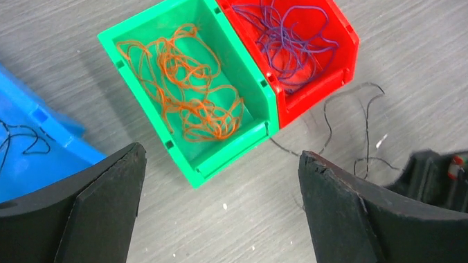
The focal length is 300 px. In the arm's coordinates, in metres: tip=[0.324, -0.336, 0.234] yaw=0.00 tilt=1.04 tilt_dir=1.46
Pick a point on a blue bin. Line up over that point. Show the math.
Blue bin: pixel (10, 146)
Going straight down, the gripper lands at: (191, 161)
Gap right in the picture ≈ -0.195 m
Gap up in the picture ≈ 0.016 m
Picture right, in the arm's axes = (cos(yaw), sin(yaw)) = (cos(0.00), sin(0.00)) = (1.000, 0.000)
Picture up, in the arm's axes = (-sin(yaw), cos(yaw)) = (0.000, 1.000)
Move = gap right * picture right + gap up * picture up = -0.195 * (1.000, 0.000) + 0.016 * (0.000, 1.000) = (-0.195, 0.016) m
New position = tip + move = (0.324, -0.336) + (-0.195, 0.016) = (0.129, -0.320) m
Length of the move = sqrt((-0.195)^2 + 0.016^2) = 0.196 m
Lined up before the move (within 0.02 m)? 0.196 >= 0.02, so no
